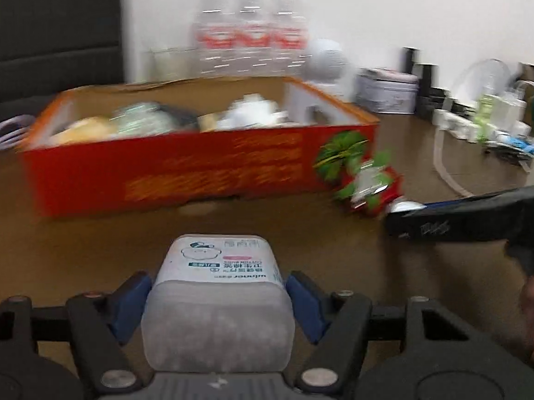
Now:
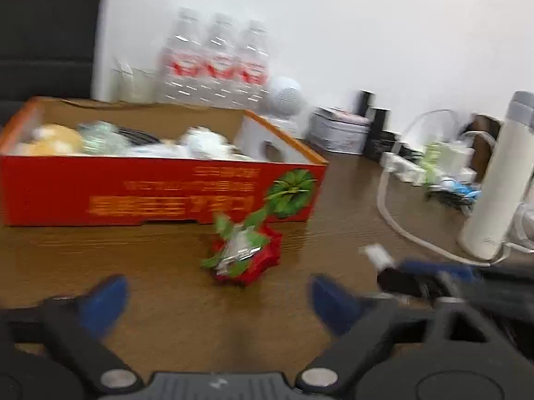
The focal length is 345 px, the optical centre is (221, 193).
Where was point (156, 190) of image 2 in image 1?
[195, 166]
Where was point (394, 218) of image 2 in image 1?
[452, 178]
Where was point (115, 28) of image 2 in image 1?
[141, 9]
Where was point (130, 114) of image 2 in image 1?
[164, 93]
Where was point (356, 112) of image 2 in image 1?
[402, 69]
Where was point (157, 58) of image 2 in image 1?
[188, 34]
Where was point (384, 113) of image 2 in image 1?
[431, 69]
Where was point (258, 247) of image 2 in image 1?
moved
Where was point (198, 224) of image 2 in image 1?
[245, 199]
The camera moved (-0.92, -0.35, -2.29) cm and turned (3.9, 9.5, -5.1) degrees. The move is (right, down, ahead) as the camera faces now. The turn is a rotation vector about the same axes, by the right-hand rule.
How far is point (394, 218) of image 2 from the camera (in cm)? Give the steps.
Same point in image 1: (452, 178)
Lens distortion: too large to triangulate
Depth ~ 43.8 cm
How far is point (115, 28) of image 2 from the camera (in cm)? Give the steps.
Same point in image 1: (141, 9)
Lens distortion: too large to triangulate
Depth ~ 53.3 cm
